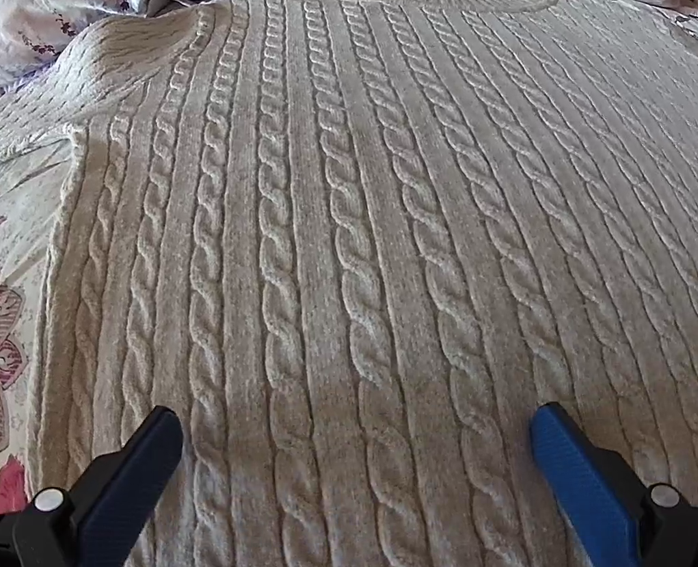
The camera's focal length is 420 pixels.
> What depth does the camera see pixel (17, 327) at?
144 millimetres
> What depth does the camera see pixel (576, 186) at?
157 millimetres
> What depth does the camera see pixel (446, 180) at?
160 millimetres
> What depth does the camera see pixel (304, 477) at?
107 millimetres
> What depth does the camera see pixel (493, 118) at?
184 millimetres
> What depth does the camera see pixel (176, 335) at?
132 millimetres
> Depth estimate for pixel (333, 52), please.
230 millimetres
> What's the length of the vector from pixel (17, 327) to pixel (333, 52)?
228 millimetres
